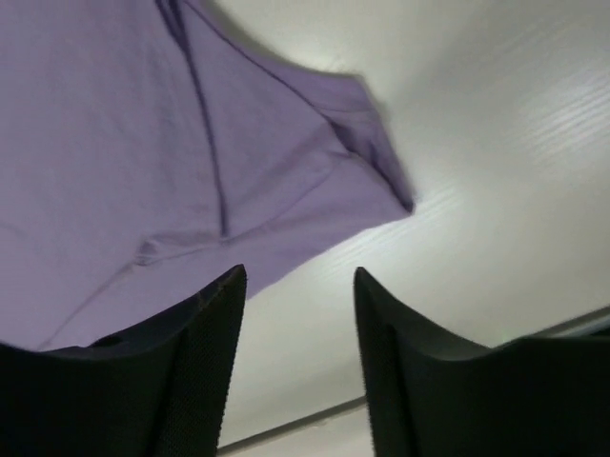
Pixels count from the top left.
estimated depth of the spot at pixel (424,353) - 0.07 metres
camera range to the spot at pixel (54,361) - 0.04 metres
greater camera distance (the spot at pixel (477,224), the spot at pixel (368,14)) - The spot at pixel (477,224)
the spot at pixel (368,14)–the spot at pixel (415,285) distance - 0.19 metres
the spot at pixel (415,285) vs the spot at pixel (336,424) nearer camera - The spot at pixel (415,285)
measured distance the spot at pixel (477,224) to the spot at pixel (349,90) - 0.12 metres
